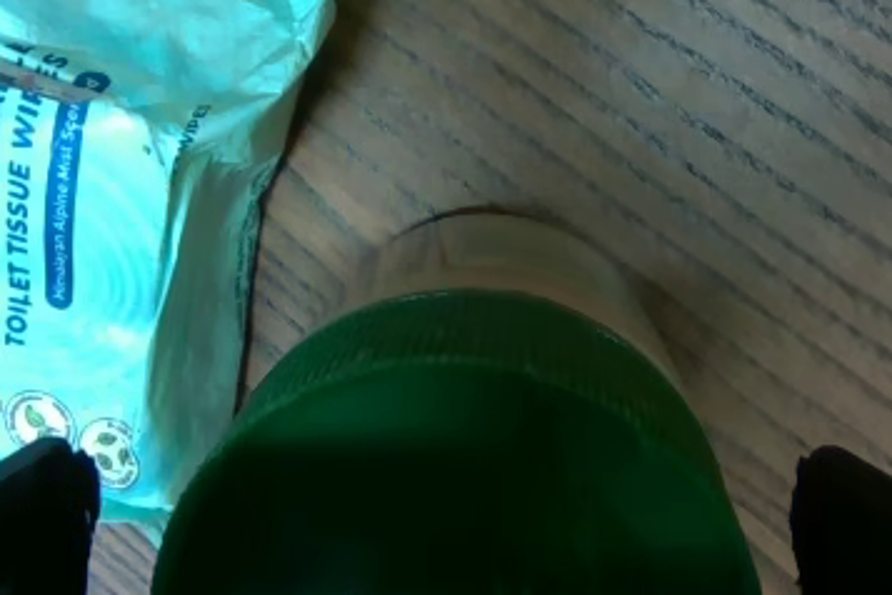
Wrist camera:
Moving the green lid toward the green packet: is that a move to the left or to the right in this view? Left.
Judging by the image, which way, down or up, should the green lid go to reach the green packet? Up.
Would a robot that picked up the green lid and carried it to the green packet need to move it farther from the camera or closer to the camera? Farther.
